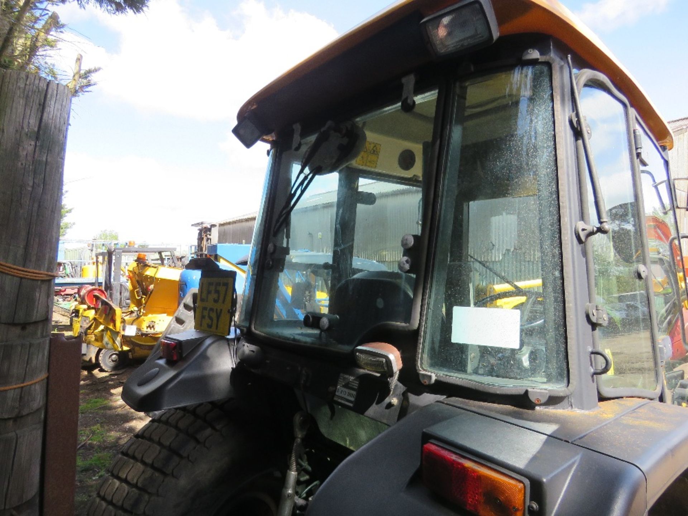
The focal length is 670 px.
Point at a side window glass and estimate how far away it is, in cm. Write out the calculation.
Location: (618, 248)
Edges: (603, 91), (632, 387)
Size in pixels = √((632 - 603)² + (387 - 91)²) = 297 px
Physical size ≈ 98.0 cm
Depth = focal length × physical size / size in pixels = 670 × 98.0 / 297 = 221.1 cm
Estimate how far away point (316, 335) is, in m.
2.40
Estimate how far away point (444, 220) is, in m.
2.04
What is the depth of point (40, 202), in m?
2.07
